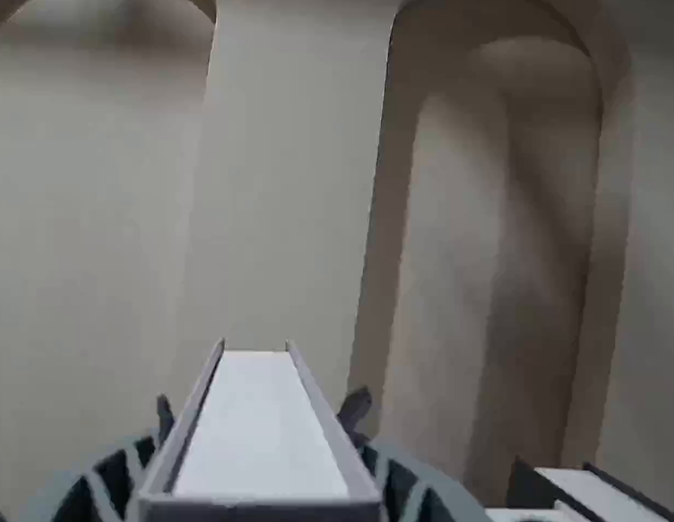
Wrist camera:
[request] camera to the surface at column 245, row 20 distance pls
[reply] roughly 1.45 m
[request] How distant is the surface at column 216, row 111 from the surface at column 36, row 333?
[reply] roughly 0.87 m
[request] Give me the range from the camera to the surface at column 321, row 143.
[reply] roughly 1.47 m
